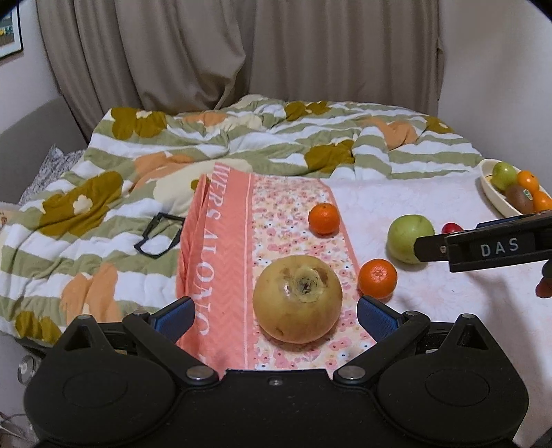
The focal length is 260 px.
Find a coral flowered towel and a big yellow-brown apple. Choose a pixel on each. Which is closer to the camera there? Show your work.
Coral flowered towel: at (244, 221), depth ≈ 31.3 cm
Big yellow-brown apple: at (297, 294), depth ≈ 17.6 cm
Comparison: 17.6 < 31.3
Closer to the camera: big yellow-brown apple
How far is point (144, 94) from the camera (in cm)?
103.5
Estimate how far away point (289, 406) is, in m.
0.05
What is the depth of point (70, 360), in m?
0.05
